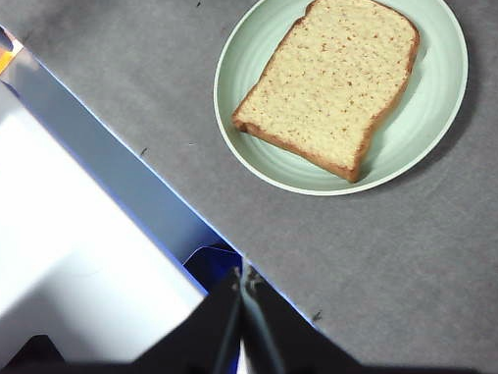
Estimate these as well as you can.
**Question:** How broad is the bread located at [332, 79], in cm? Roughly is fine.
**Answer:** Something like 11 centimeters.

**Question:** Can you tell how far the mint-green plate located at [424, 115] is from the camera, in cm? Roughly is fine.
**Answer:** 34 centimeters.

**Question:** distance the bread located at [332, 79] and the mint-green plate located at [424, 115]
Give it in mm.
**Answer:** Best guess: 77 millimeters.

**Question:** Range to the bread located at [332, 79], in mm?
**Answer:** 361 millimeters or so.

